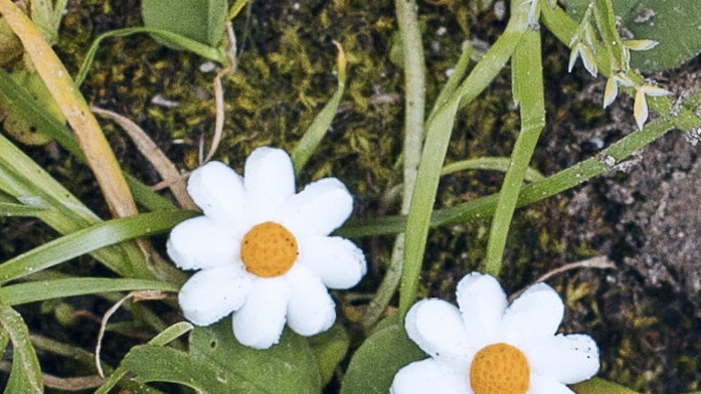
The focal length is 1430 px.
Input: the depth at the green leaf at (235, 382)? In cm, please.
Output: 10.5 centimeters.
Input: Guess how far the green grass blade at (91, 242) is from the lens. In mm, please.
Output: 105 millimeters.
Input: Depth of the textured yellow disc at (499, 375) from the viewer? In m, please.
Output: 0.100 meters.
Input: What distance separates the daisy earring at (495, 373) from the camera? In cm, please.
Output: 10.0 centimeters.
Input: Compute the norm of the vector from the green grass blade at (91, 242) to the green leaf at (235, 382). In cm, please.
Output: 1.5 centimeters.
